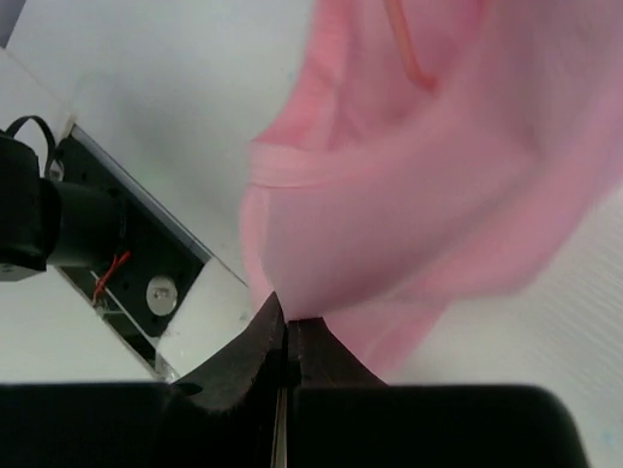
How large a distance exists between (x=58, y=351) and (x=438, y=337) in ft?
1.086

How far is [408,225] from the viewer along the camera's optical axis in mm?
248

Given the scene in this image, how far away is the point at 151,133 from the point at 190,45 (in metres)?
0.075

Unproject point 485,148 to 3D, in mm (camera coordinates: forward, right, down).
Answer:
(240, 88, -43)

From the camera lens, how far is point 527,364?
0.237 m

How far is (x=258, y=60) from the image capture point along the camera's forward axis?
0.331 m

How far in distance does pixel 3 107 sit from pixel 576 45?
51.2cm

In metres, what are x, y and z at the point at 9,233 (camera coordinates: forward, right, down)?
(0.265, -0.171, 0.000)

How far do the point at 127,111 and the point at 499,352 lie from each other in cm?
33.2

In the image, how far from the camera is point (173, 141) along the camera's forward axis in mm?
363

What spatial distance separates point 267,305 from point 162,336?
9.78 inches

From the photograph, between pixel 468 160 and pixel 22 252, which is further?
pixel 22 252

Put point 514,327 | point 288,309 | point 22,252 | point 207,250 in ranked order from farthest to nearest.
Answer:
point 207,250 > point 22,252 > point 514,327 > point 288,309

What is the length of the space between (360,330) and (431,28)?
17.0 centimetres

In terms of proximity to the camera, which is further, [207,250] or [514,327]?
[207,250]

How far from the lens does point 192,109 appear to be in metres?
0.357

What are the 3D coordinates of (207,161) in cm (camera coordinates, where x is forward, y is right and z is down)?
(34.6, -7.6, -5.3)

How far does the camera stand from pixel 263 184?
1.014 feet

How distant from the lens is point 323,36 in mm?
303

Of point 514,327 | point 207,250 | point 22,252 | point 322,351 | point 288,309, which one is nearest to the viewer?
point 322,351

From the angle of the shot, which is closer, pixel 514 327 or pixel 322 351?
pixel 322 351

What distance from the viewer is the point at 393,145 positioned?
0.857 feet

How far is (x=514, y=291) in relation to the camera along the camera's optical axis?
0.243 m
